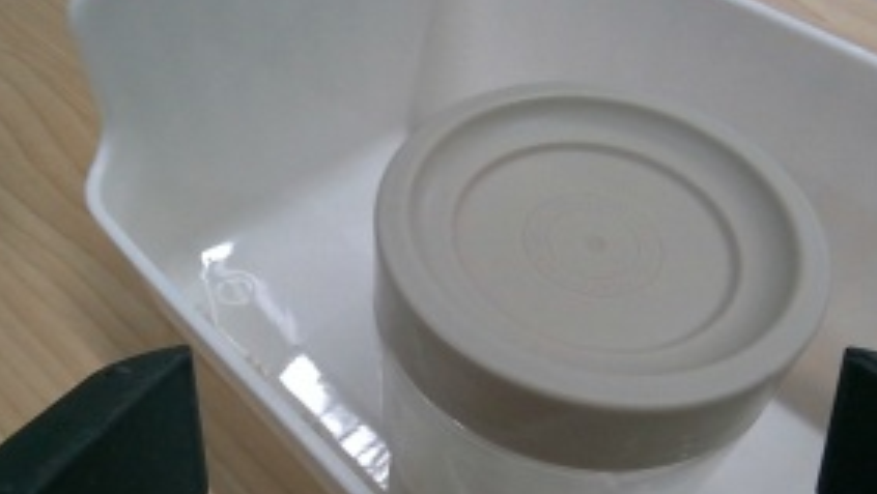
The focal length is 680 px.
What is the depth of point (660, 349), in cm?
10.8
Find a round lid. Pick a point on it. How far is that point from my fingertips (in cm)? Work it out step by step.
Where the fingertips would meet: pixel (503, 374), depth: about 11.2 cm
Round lid: pixel (604, 250), depth: about 12.2 cm
Ahead = object depth - fingertip depth = 12.2 - 11.2 = 1.0 cm
Right of the fingertips: about 1.9 cm
Down from the fingertips: about -2.2 cm
Distance = sqrt(ahead^2 + right^2 + down^2) = sqrt(1.0^2 + 1.9^2 + (-2.2)^2) = 3.1 cm
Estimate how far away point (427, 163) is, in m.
0.127
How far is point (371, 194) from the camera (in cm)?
25.0
